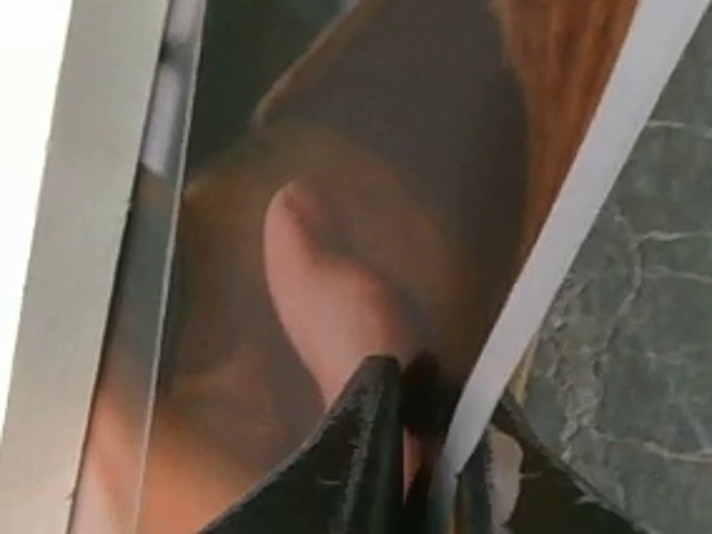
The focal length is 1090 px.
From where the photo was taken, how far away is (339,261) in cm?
16.2

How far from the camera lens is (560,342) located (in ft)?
0.498

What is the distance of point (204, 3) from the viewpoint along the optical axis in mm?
166

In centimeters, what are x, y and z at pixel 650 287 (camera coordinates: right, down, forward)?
(4.0, 0.3, 14.4)

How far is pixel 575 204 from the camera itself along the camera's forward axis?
0.478ft

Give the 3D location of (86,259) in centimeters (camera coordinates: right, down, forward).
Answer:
(-4.3, -0.1, 18.0)

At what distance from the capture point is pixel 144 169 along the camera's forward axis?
0.582 ft

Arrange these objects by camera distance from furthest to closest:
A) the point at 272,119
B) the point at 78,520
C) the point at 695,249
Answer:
the point at 78,520, the point at 272,119, the point at 695,249

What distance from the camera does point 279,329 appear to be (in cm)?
16.9

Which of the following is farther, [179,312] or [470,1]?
[179,312]

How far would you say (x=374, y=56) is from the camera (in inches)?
6.05

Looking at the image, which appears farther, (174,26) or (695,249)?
(174,26)

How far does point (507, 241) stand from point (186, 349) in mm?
59

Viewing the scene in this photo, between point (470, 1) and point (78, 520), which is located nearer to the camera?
point (470, 1)

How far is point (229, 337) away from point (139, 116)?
3.8cm

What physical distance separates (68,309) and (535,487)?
10.7cm

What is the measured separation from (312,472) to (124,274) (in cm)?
9.0

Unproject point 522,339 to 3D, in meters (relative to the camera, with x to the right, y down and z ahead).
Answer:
(0.024, 0.010, 0.152)

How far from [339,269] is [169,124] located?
37 millimetres

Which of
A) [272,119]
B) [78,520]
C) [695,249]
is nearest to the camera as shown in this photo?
[695,249]

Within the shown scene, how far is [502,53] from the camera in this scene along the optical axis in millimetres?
144

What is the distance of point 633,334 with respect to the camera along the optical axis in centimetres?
14.7
